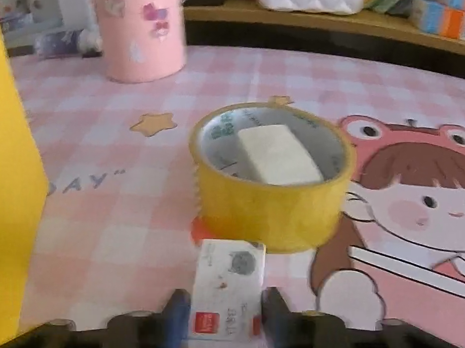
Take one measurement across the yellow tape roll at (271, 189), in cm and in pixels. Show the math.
Physical span: about 8.1 cm
Edges: (191, 154), (345, 197)
Span in pixels = sqrt((345 - 191)^2 + (197 - 154)^2) = 160 px
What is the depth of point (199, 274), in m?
0.157
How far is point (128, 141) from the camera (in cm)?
26.8
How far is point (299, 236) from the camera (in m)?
0.188
